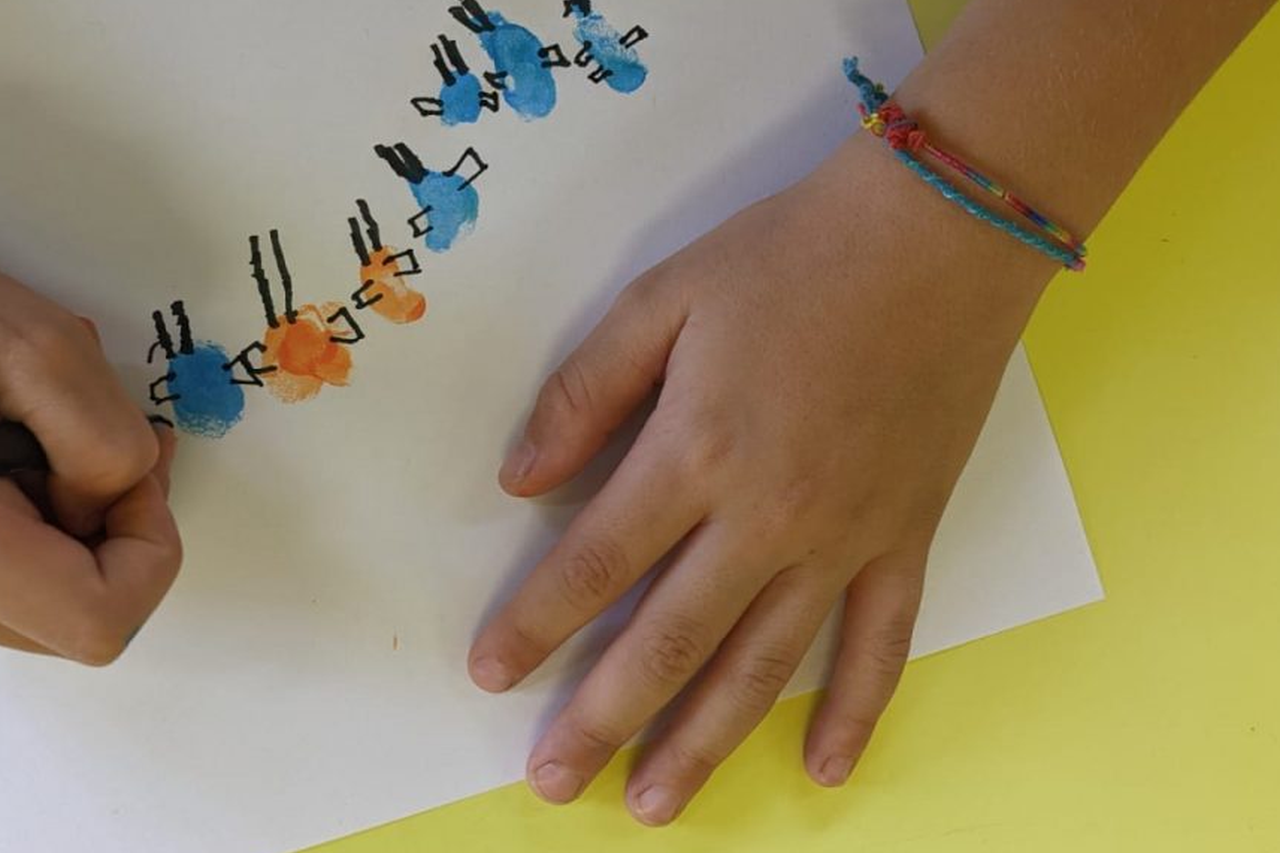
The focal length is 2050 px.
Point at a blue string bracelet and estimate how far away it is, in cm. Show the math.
Pixel: (950, 188)
Opposite edges: (841, 69), (1080, 269)
Size in the image = sqrt((1080 - 841)^2 + (269 - 69)^2) = 312 px
Real size: about 5.6 cm
Distance from the camera = focal length * real size / size in the image = 2050 * 5.6 / 312 = 36.8 cm
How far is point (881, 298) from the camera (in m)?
0.367
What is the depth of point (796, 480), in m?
0.365
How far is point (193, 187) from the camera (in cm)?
37.2
